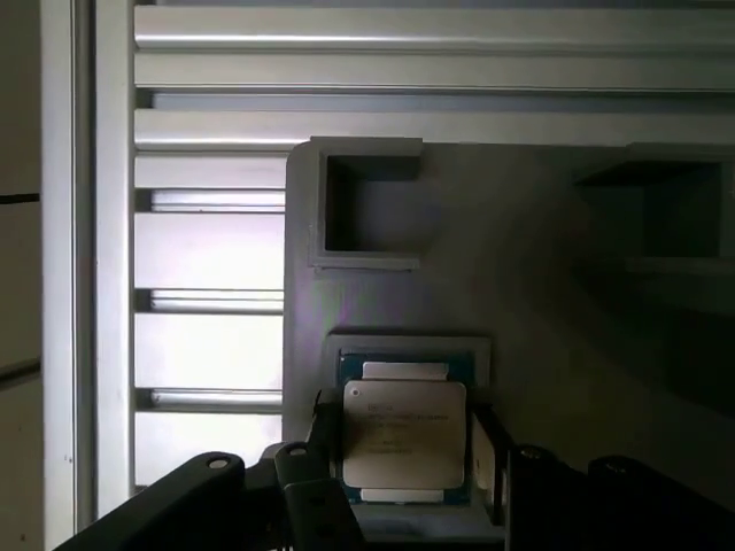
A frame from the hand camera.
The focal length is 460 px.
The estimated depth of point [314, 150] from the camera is 13.3 centimetres.
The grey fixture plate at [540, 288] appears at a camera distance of 17.0 centimetres.
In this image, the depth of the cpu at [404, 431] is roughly 15.7 centimetres.
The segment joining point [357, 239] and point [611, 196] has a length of 9.7 centimetres.
